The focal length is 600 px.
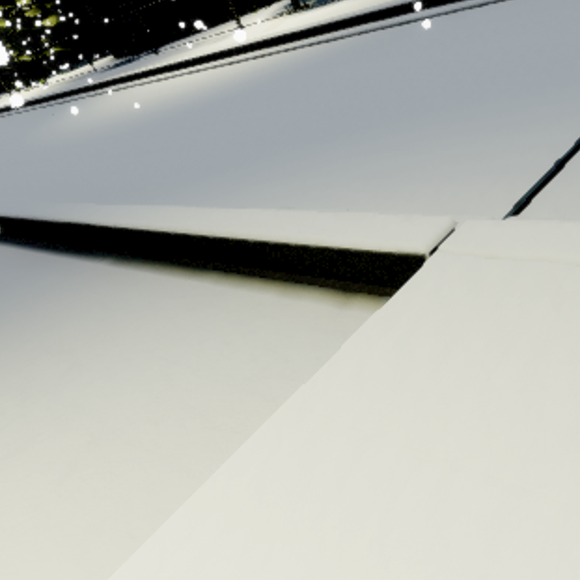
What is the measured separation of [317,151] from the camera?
21.9ft

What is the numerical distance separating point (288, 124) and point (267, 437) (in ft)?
20.8

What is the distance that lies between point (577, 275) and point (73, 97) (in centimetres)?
2215

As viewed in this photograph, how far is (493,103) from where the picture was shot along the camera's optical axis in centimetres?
584

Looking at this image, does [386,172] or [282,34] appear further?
[282,34]

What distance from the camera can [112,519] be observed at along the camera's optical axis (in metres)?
3.21

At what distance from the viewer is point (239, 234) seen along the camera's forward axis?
15.3 ft

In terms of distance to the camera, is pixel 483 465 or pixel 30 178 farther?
pixel 30 178

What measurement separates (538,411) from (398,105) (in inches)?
220

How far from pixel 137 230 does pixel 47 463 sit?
8.61 ft

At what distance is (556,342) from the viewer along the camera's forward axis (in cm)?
228

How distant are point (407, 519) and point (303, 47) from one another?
12790 millimetres

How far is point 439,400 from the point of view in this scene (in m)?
2.29

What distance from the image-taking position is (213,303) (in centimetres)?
502

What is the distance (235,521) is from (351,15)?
12061mm

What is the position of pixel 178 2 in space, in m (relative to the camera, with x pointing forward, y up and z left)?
(25.13, 10.78, 4.03)

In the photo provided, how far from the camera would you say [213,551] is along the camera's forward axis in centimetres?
211

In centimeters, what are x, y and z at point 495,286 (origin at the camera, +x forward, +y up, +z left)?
(280, 1, -100)

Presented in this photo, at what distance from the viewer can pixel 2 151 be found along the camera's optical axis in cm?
1735

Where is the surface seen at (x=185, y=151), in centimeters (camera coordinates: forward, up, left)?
(911, 191, 142)

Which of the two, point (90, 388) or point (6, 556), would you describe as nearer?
point (6, 556)

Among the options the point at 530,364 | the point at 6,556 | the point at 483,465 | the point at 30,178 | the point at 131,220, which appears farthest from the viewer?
the point at 30,178

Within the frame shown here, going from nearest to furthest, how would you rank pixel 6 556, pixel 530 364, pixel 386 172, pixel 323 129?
pixel 530 364 → pixel 6 556 → pixel 386 172 → pixel 323 129
